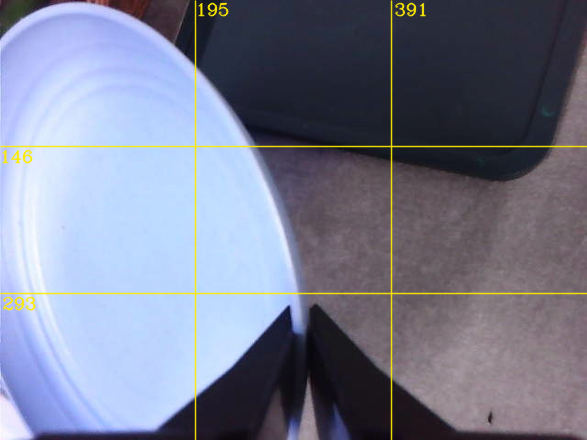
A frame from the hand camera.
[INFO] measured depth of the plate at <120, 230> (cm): 17.5
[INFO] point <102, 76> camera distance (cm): 15.0
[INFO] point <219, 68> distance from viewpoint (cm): 31.0
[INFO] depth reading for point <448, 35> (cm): 25.0
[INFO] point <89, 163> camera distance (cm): 17.5
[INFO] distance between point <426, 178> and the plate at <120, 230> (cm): 16.7
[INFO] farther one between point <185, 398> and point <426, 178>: point <426, 178>
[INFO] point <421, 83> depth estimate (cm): 25.0
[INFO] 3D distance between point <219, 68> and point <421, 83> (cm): 15.0
